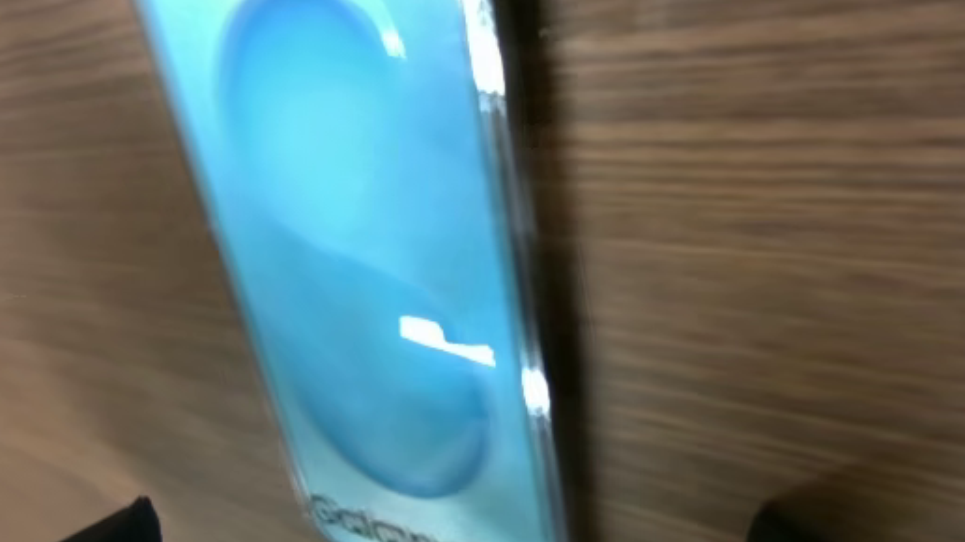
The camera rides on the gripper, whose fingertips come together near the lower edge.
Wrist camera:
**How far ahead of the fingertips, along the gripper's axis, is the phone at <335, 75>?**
2.6 centimetres.

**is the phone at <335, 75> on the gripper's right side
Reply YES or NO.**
NO.

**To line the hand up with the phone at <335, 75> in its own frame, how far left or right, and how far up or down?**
Left: 1.8 centimetres / up: 6.6 centimetres.

